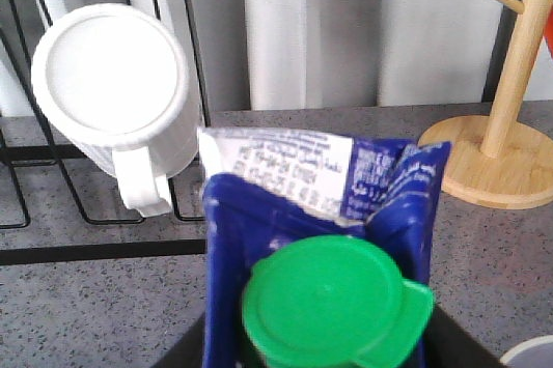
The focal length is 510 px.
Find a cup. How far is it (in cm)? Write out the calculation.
Pixel: (111, 79)
Edges: (59, 20), (188, 163)
Size in the image = sqrt((188 - 59)**2 + (163 - 20)**2) = 193 px
Physical size ~ 10.2 cm
Depth = focal length * physical size / size in the image = 510 * 10.2 / 193 = 27.0 cm
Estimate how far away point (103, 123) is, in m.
0.249
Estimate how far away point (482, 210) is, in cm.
40.4
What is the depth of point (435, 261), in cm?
36.4
